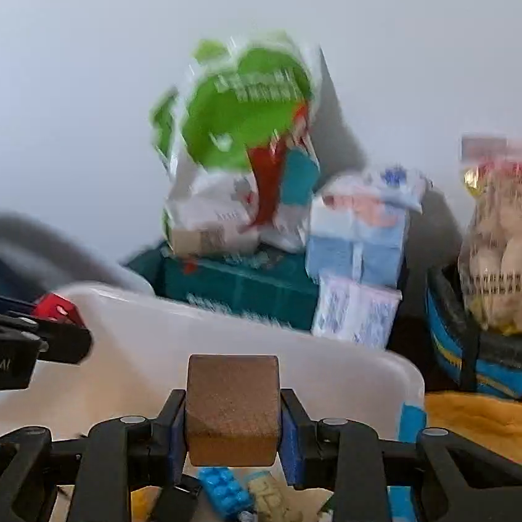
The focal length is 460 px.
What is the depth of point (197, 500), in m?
0.33
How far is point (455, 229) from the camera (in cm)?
56.1
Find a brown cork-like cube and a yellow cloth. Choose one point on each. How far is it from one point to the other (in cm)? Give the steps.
Brown cork-like cube: at (232, 392), depth ≈ 12.4 cm
Yellow cloth: at (519, 432), depth ≈ 36.8 cm
Gap in the image plane ≈ 29.7 cm
Depth gap = 36.8 − 12.4 = 24.4 cm
Distance = √(gap in the image plane² + depth gap²) = √(29.7² + 24.4²) = 38.4 cm
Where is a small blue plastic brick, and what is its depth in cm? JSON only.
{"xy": [228, 498], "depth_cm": 32.3}
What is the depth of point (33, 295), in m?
0.74
